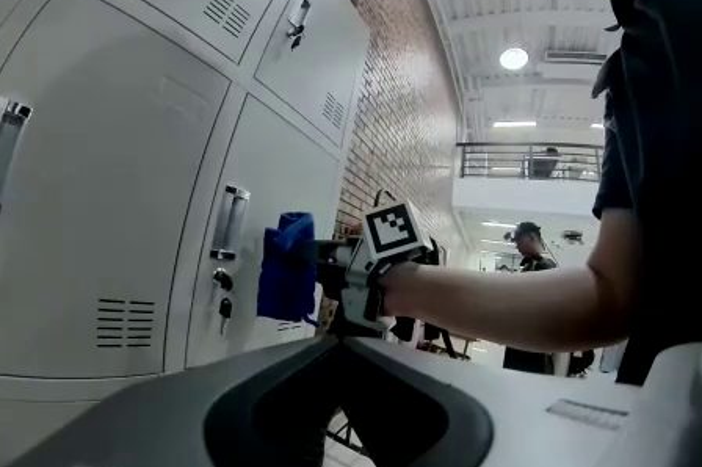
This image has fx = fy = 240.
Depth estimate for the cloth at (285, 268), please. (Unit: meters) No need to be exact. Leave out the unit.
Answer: 0.33
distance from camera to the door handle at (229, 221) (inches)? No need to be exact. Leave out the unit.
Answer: 13
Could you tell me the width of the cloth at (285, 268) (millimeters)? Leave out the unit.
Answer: 78
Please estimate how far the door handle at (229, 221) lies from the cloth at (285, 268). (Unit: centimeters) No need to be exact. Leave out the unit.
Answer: 11
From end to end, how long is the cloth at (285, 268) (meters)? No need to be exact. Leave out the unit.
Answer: 0.16
